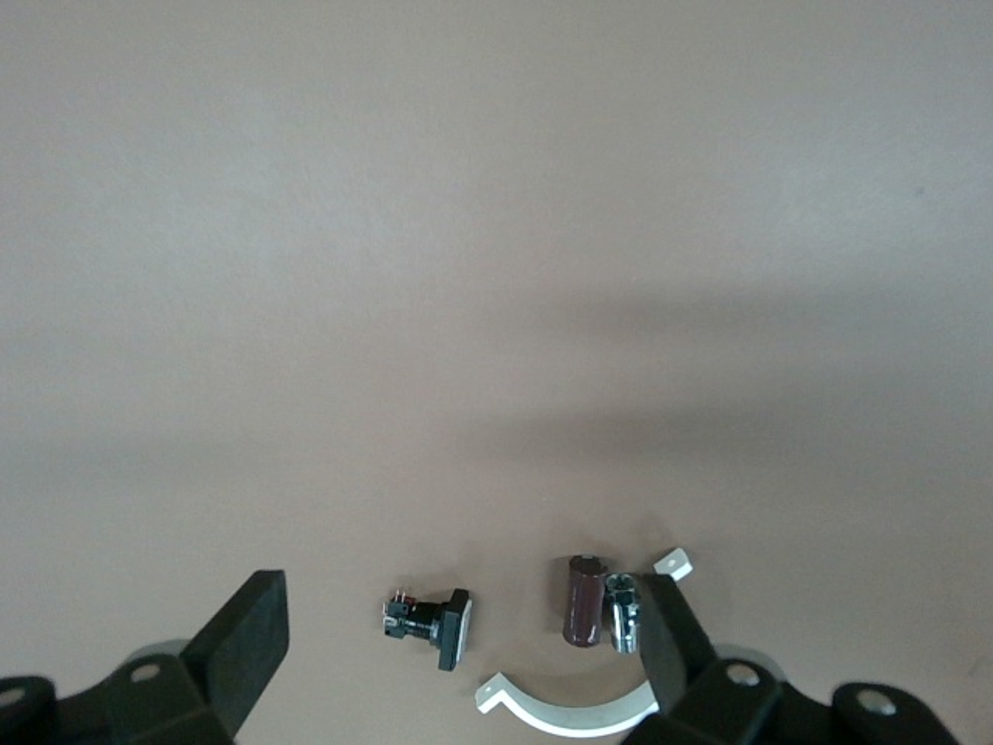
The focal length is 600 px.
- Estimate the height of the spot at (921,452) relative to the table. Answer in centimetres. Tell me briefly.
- It's 0.0 cm up.
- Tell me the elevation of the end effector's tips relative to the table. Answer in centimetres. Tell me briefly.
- The drop is 27.6 cm.
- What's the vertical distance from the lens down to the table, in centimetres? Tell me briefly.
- The camera is at 42.5 cm.
